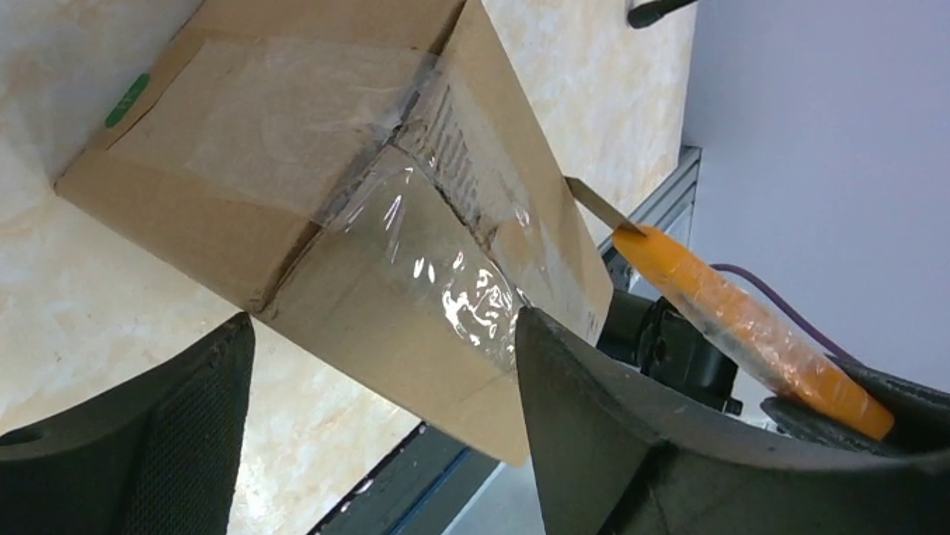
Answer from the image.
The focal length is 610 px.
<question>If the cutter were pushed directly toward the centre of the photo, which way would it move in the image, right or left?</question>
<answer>left</answer>
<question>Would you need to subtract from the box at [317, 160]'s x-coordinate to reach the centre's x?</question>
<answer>no</answer>
